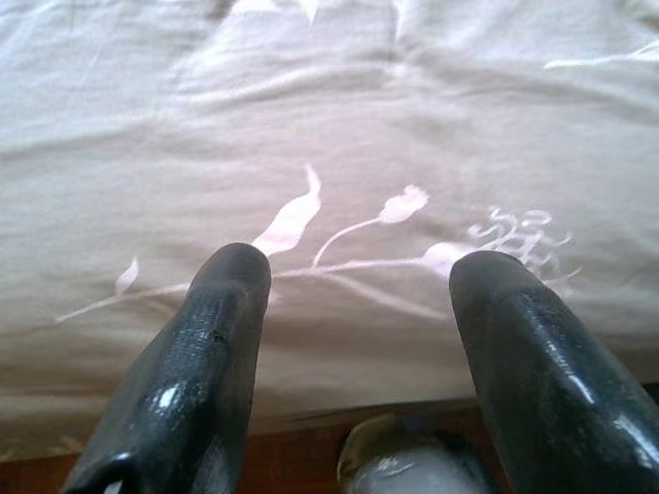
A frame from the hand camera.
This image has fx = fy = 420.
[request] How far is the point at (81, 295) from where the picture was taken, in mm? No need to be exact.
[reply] 208
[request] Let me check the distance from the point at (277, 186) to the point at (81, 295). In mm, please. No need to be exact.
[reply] 114
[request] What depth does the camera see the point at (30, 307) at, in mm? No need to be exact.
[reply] 208
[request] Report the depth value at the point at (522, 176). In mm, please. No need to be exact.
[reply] 212
